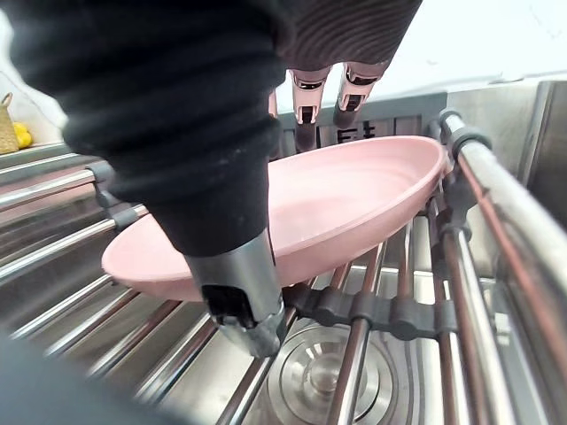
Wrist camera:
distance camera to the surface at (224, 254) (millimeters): 62
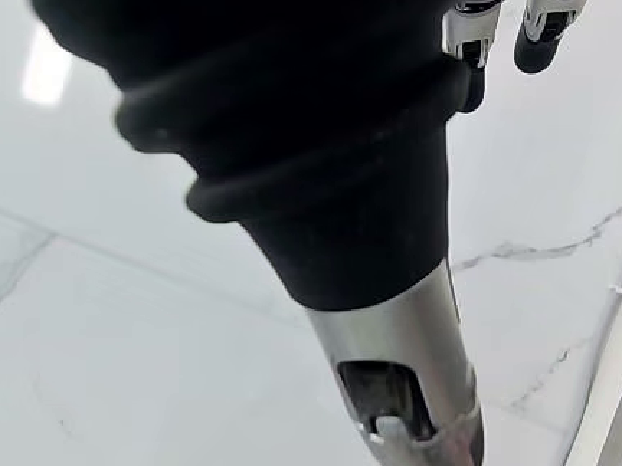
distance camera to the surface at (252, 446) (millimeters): 497
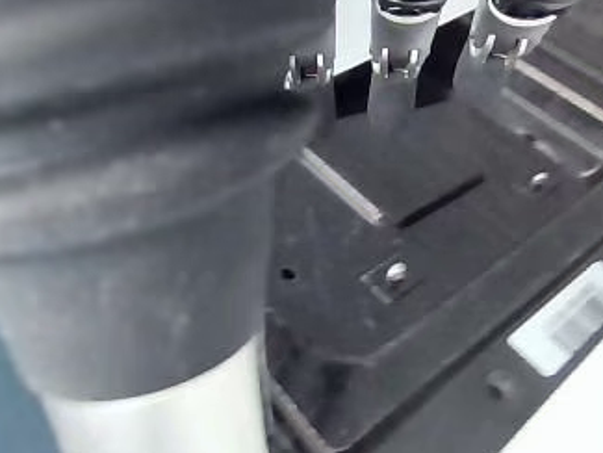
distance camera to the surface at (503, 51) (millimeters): 173
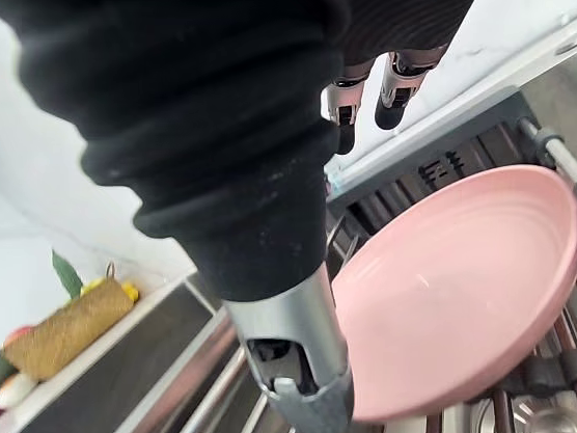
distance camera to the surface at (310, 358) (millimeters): 68
